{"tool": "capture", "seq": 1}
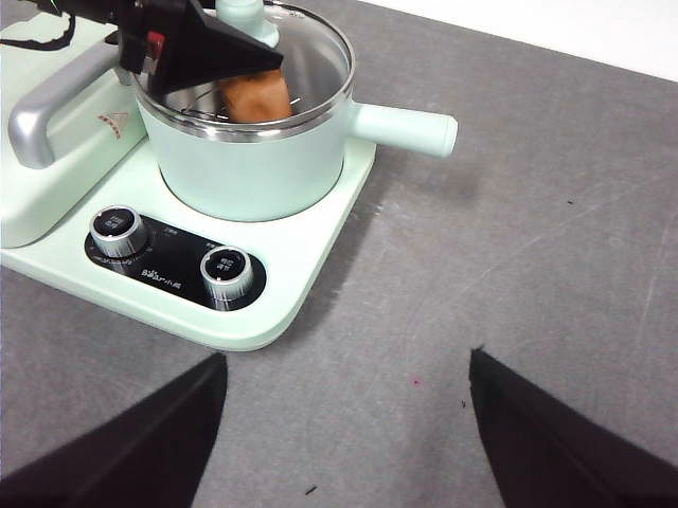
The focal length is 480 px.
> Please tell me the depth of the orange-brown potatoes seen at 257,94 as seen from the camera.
33.9 cm
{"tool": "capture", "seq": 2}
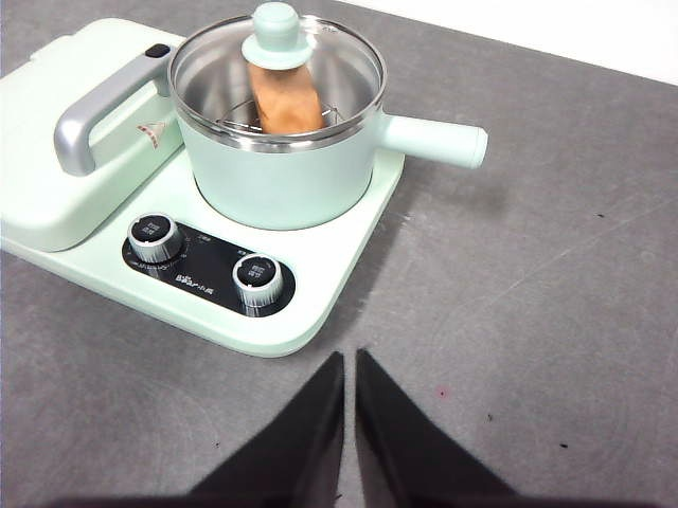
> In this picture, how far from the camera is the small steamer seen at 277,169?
32.1 cm
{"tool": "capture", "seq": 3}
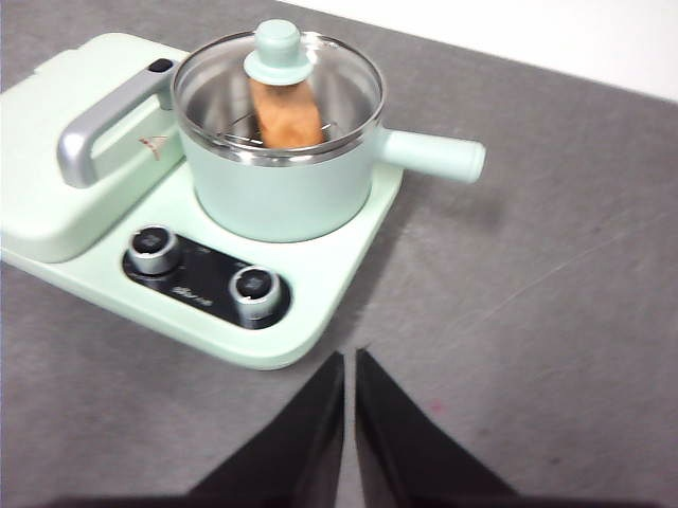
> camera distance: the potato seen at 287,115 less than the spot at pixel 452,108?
yes
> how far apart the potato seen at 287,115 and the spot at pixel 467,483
31.8 cm
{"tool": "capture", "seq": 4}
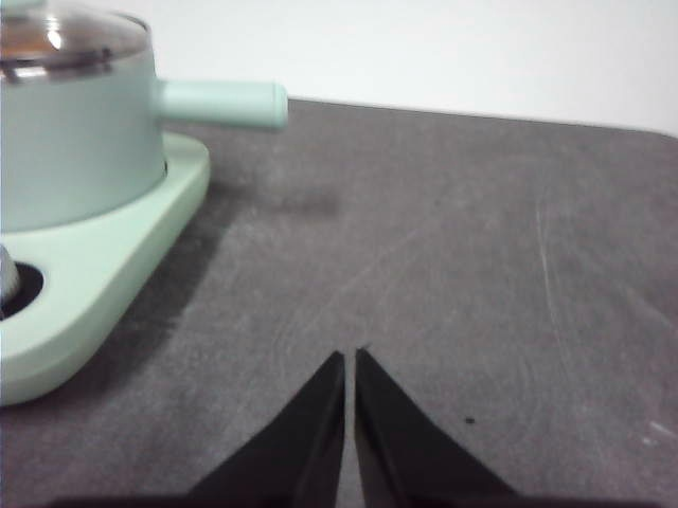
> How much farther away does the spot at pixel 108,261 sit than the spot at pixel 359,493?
3.7 cm
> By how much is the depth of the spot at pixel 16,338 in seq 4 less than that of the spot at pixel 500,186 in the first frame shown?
28.7 cm
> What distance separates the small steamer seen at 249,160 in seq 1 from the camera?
31.3 cm
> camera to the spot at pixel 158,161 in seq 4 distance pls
31.6 cm
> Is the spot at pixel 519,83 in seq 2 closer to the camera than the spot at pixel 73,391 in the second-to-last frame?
no
